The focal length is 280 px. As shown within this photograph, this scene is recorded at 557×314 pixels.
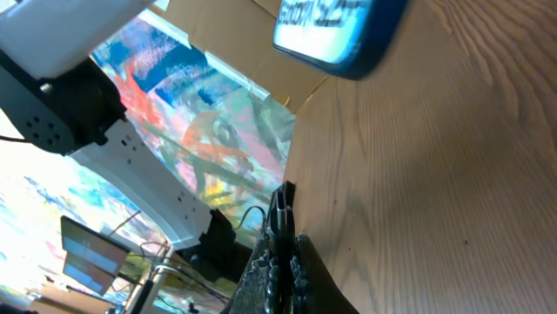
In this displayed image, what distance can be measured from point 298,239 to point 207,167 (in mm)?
1136

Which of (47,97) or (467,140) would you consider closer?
(47,97)

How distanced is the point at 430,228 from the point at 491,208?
57 mm

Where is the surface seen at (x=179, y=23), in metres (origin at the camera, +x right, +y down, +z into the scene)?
(-0.267, -0.365, 0.780)

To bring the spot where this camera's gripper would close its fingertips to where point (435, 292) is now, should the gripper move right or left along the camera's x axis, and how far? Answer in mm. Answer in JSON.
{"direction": "right", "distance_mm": 138}

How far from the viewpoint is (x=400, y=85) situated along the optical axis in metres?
0.461

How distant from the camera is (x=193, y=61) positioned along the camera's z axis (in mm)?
868

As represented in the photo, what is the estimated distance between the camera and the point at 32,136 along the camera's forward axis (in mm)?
269

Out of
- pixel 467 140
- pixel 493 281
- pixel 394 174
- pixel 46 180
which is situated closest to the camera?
pixel 493 281

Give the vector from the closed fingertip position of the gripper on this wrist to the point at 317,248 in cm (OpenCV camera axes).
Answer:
(6.3, 10.4, 33.0)

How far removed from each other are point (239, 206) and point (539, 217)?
1207 millimetres

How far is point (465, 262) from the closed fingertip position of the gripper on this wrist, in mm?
217

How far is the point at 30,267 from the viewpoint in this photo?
2.475 m

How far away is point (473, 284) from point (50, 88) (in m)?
0.405

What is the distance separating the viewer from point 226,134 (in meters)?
1.046

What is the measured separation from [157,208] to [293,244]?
32.7 centimetres

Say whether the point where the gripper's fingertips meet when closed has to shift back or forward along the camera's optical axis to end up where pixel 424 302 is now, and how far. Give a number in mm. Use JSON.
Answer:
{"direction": "forward", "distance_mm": 150}

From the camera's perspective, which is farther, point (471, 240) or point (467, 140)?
point (467, 140)

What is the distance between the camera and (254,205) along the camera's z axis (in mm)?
1312

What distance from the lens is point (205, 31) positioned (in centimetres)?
78.2

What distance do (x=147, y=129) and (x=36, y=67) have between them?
89.9 centimetres

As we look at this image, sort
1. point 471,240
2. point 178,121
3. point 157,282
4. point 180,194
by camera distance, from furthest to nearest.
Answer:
1. point 157,282
2. point 178,121
3. point 180,194
4. point 471,240

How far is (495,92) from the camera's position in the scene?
296mm

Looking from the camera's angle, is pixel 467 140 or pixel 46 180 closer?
pixel 467 140

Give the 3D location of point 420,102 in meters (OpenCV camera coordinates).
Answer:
(0.203, -0.074, 0.394)

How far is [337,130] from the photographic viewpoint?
0.581 meters

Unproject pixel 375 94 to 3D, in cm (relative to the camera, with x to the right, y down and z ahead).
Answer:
(18.5, -11.2, 52.1)
